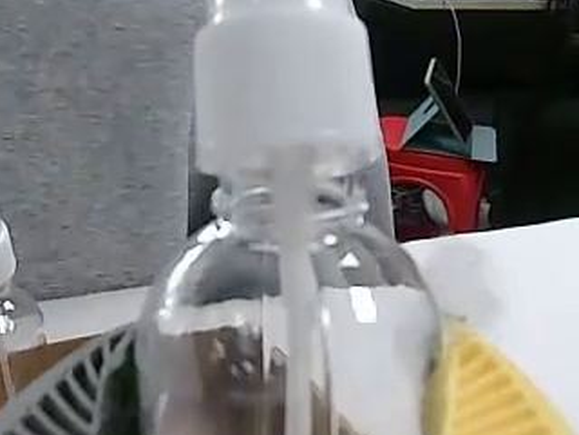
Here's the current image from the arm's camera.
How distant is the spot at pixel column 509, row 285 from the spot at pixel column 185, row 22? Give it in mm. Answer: approx. 259 mm
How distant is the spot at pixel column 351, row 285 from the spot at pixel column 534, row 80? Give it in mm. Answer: approx. 2149 mm
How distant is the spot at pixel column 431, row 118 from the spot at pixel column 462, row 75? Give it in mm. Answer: approx. 399 mm
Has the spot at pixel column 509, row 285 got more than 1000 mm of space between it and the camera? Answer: no
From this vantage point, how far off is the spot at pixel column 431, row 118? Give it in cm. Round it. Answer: approx. 171 cm
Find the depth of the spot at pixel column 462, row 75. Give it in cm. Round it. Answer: approx. 206 cm
